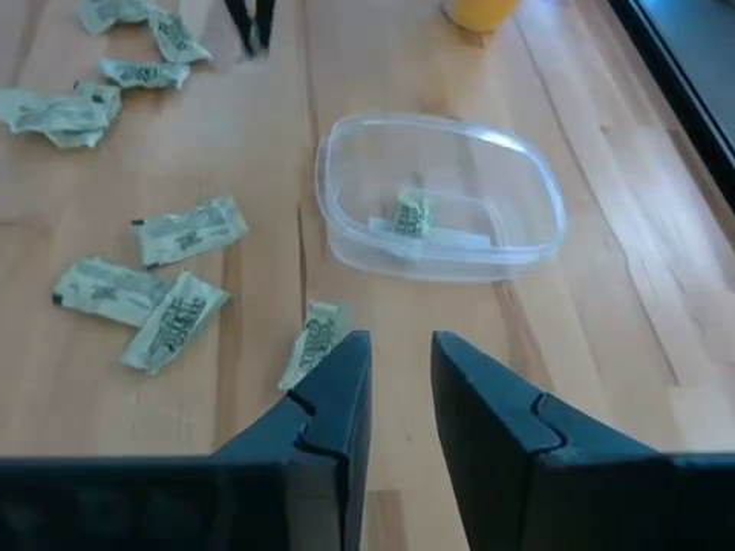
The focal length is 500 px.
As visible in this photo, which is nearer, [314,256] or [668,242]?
[314,256]

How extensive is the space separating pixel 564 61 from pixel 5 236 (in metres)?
0.468

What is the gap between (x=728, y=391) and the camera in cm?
31.2

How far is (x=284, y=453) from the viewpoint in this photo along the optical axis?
59mm

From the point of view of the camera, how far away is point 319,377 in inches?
3.22

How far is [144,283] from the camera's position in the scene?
25.6 cm

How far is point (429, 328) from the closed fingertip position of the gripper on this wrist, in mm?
180

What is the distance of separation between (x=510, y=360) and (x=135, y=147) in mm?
257

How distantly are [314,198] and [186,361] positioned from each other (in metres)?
0.128

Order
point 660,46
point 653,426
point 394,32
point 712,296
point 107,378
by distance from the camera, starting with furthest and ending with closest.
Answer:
point 660,46, point 394,32, point 712,296, point 653,426, point 107,378

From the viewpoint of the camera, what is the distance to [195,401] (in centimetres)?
23.6

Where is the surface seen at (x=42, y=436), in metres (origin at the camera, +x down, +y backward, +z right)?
(0.070, -0.213, -0.140)

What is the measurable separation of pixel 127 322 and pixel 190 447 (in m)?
0.069

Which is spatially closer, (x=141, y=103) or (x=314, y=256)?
(x=314, y=256)

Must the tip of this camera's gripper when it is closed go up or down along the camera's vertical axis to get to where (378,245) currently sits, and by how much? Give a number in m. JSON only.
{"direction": "up", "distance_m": 0.033}

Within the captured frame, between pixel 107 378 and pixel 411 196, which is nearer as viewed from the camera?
pixel 107 378

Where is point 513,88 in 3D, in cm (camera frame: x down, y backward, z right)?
(-16.2, -43.0, 12.6)

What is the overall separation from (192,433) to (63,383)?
6.3 centimetres

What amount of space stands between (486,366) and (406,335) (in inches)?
7.57

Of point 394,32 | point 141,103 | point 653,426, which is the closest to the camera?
point 653,426

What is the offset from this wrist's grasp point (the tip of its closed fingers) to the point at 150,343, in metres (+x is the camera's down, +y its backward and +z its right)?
(0.015, -0.132, -0.115)

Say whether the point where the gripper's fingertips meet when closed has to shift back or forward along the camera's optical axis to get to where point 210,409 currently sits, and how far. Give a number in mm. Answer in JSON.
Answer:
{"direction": "forward", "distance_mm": 126}

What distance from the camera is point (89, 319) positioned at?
244mm

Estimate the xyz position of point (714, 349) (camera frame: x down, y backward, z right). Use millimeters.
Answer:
(49, -327, 228)

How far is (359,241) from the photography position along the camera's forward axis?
255mm

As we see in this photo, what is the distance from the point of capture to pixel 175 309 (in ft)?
0.825

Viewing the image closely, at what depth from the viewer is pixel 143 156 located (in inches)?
11.86
